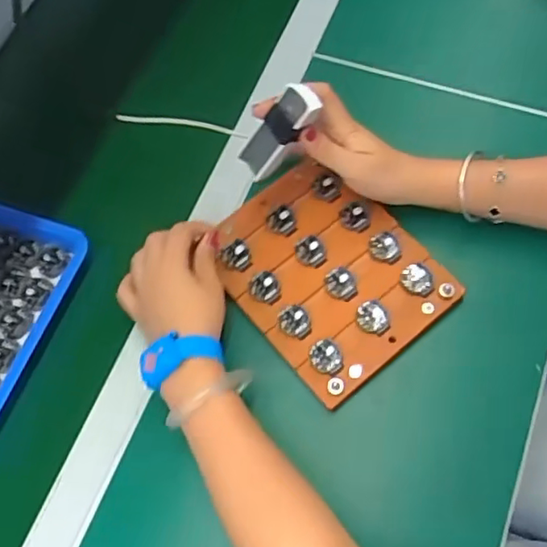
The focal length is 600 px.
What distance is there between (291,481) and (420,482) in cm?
16.2

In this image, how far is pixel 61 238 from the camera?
569 mm

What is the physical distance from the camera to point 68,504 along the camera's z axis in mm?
467

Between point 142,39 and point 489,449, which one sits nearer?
point 489,449

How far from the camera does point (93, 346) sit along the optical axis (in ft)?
2.65

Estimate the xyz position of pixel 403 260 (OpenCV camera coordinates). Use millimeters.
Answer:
(110, -11, 499)

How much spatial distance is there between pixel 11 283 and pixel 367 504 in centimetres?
36.4

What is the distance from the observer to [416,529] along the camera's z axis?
463mm

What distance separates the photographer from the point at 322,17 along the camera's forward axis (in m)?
1.09

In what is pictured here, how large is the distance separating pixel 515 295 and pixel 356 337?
0.14m

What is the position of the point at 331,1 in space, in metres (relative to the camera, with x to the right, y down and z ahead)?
(0.105, -0.485, 1.070)

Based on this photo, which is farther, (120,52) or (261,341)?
(120,52)

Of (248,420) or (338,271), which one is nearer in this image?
(248,420)

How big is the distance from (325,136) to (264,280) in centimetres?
13.0

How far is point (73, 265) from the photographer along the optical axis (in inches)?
22.15

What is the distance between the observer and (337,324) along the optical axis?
1.601 ft

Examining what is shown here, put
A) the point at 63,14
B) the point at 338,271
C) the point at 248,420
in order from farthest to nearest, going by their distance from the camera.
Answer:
the point at 63,14 → the point at 338,271 → the point at 248,420

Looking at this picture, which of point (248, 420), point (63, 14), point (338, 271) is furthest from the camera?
point (63, 14)

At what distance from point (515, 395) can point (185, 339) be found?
0.887ft

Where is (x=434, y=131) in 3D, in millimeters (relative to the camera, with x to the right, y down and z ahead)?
(180, -158, 658)

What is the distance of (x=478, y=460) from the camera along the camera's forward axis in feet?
1.56

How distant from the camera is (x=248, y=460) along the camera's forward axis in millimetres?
377

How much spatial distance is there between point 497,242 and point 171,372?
28.0cm
